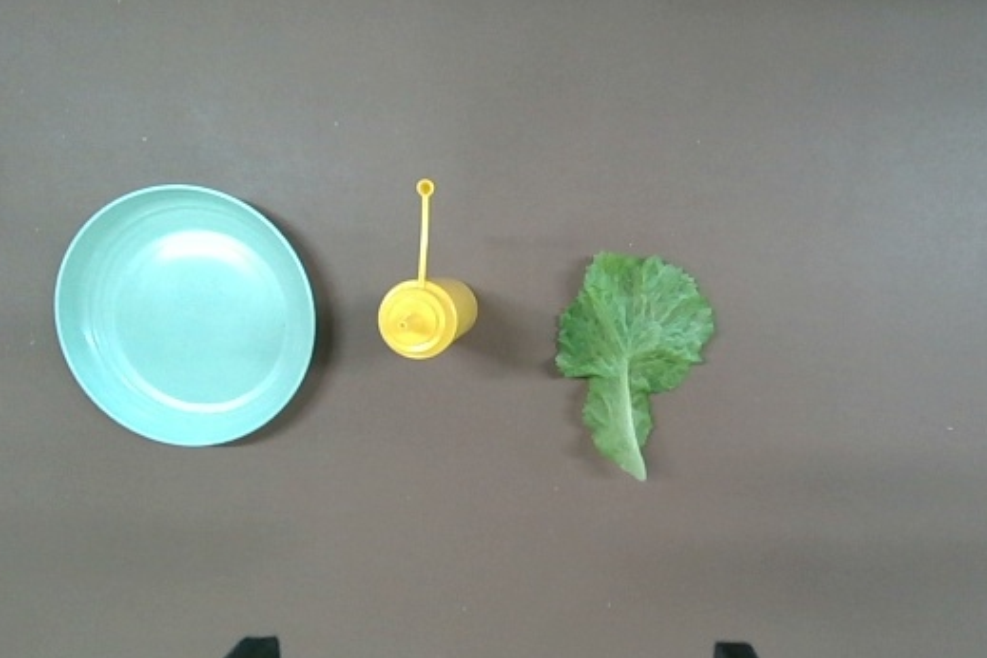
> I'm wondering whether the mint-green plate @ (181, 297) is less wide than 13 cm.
Nope
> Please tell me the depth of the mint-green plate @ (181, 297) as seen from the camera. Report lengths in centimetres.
~57.2 cm
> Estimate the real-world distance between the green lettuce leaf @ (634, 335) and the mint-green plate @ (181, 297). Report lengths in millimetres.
~354 mm
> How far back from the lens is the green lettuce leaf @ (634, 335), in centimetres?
~56.5 cm
